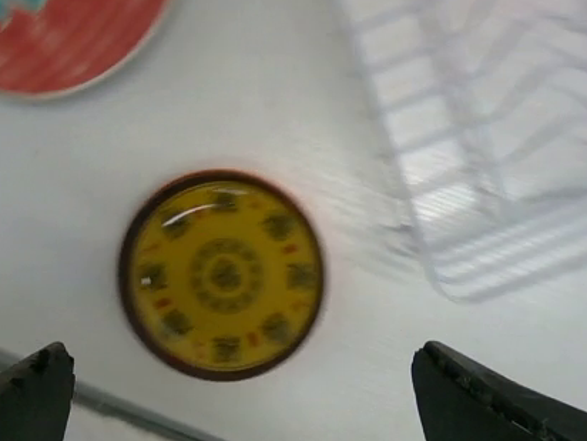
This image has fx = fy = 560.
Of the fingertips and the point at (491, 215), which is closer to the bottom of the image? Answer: The fingertips are nearer the bottom of the image than the point at (491, 215).
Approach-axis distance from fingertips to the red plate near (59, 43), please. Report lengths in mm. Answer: Around 281 millimetres forward.
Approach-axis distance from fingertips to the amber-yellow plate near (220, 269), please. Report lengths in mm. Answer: Around 189 millimetres forward.
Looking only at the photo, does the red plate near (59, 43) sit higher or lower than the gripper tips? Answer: In the photo, the red plate near (59, 43) appears higher than the gripper tips.
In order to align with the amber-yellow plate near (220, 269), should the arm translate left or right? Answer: Left, no doubt.
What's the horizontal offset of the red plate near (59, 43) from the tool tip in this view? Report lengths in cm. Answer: 12.3 centimetres to the left, more or less.
